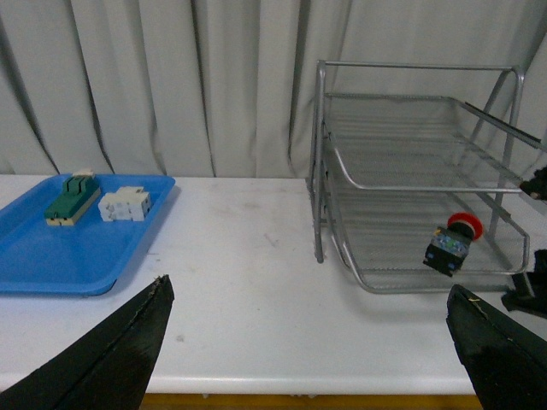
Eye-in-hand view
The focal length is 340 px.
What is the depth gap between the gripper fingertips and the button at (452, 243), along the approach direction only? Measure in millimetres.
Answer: about 199 millimetres
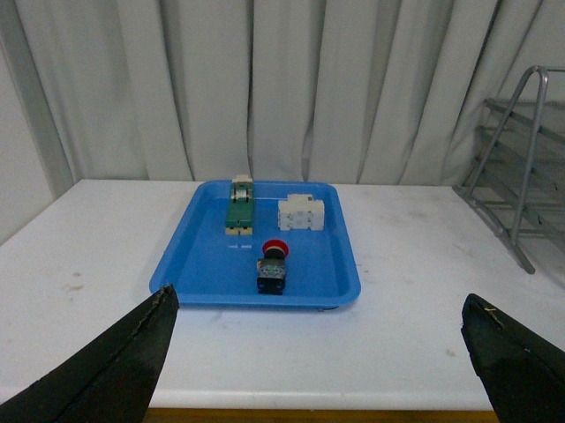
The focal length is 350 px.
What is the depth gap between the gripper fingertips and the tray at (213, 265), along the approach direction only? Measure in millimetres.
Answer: about 336 millimetres
